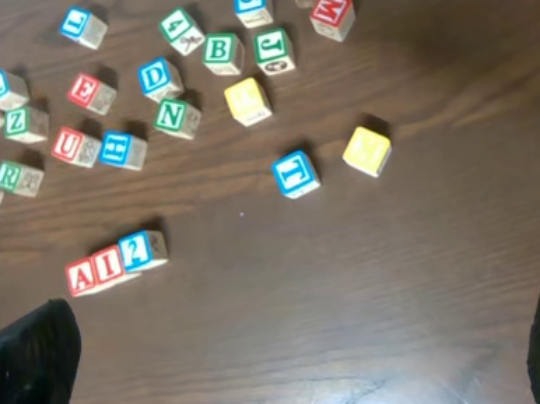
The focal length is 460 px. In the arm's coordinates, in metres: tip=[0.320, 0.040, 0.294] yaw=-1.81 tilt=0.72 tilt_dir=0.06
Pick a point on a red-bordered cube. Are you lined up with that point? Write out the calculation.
Red-bordered cube: pixel (332, 16)
Spot straight below the gripper: (383, 289)
Error right in the image ≈ -0.034 m
Error up in the image ≈ 0.235 m
Image right, in the arm's axes = (cos(yaw), sin(yaw)) = (cos(-1.81), sin(-1.81)) = (-0.237, -0.972)
Image up, in the arm's axes = (-sin(yaw), cos(yaw)) = (0.972, -0.237)
Move = error right · image right + error up · image up = -0.034 · (-0.237, -0.972) + 0.235 · (0.972, -0.237) = (0.236, -0.023) m
New position = tip + move = (0.320, 0.040) + (0.236, -0.023) = (0.556, 0.017) m
Length of the move = √(0.236² + (-0.023)²) = 0.237 m
Lined up (within 0.02 m)? 0.237 ≥ 0.02, so no
